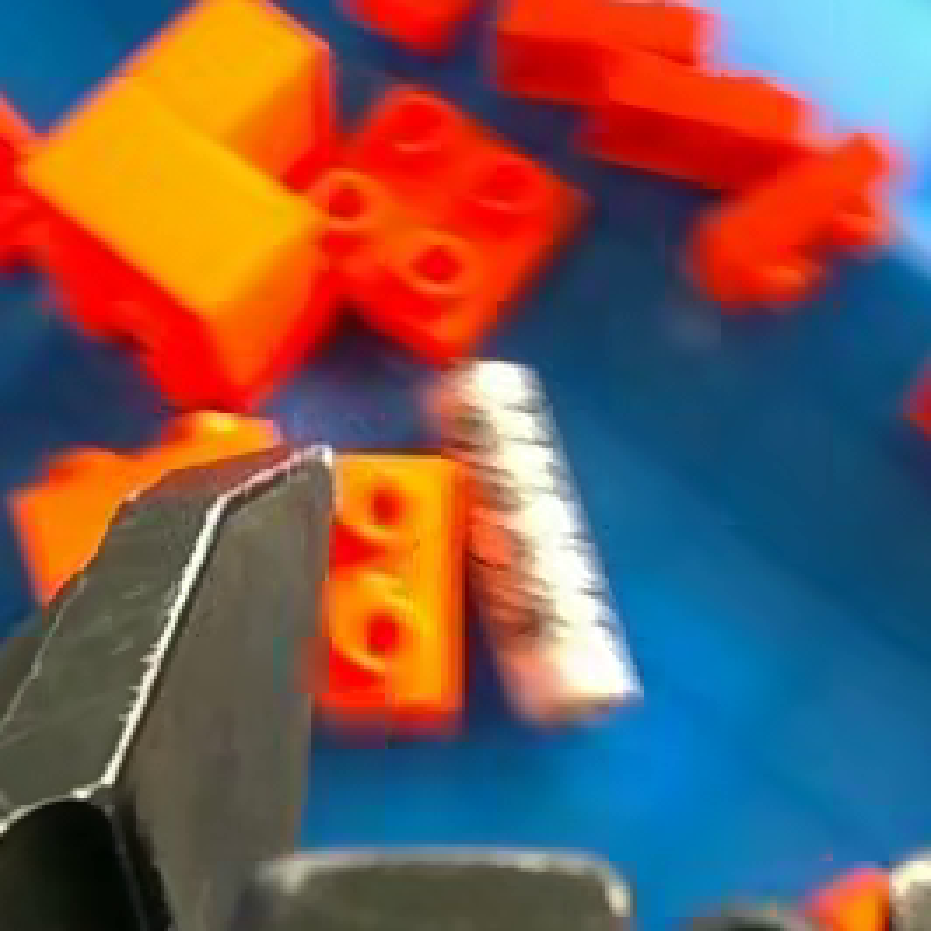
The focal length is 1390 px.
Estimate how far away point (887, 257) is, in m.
0.21
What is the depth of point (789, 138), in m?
0.20
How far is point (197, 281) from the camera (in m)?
0.16
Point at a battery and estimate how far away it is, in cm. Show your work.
Position in the image: (533, 565)
Edge pixels: (468, 366), (583, 719)
Apparent span = √((583 - 468)² + (719 - 366)²) = 371 px
Real span ≈ 4.7 cm
Distance from the camera = focal length · real span / apparent span = 1390 · 4.7 / 371 = 17.6 cm
